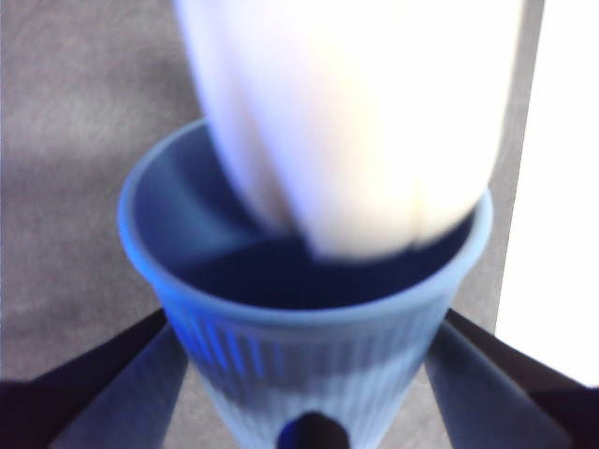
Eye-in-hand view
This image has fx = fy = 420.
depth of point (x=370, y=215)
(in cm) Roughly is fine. 11
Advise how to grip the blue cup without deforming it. Hold it gently by its ribbed outer wall, using only enough force to keep it from slipping.
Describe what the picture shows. A ribbed blue cup sits between dark gripper fingers above a grey surface, with a pale, overexposed object extending into its opening and a bright white area at the right.
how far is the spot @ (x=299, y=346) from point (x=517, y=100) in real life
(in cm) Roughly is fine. 63
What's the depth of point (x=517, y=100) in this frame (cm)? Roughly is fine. 59
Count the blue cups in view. One blue cup.
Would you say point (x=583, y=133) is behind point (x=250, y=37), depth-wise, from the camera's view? Yes
